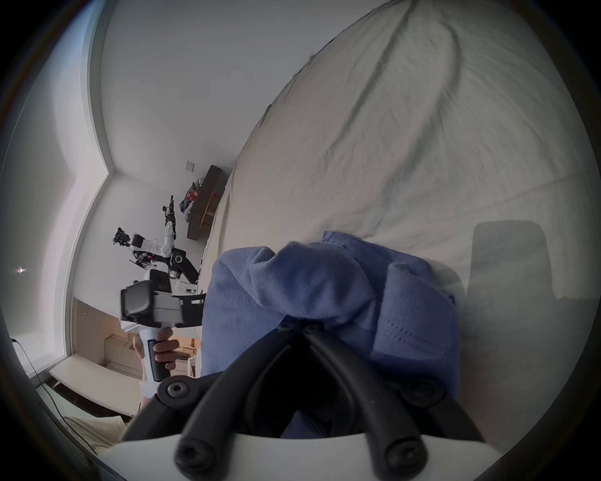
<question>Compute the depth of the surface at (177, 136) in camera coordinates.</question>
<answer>126.8 centimetres</answer>
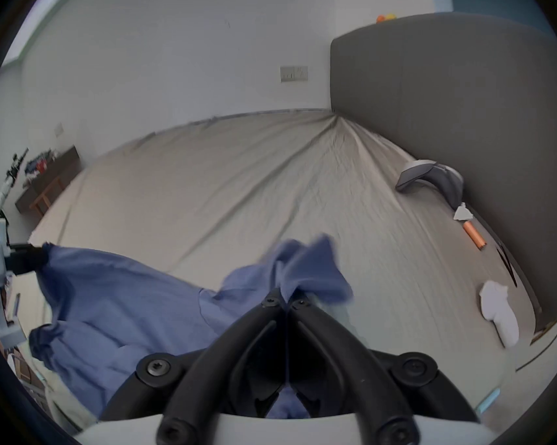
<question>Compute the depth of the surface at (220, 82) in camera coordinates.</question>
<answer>92.1 centimetres</answer>
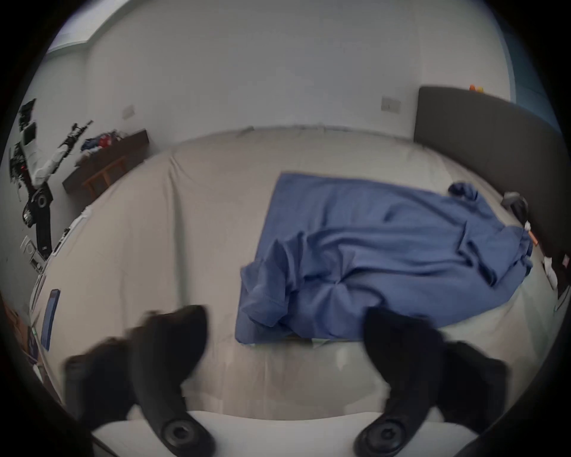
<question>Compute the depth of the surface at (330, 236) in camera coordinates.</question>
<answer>20.1 centimetres</answer>
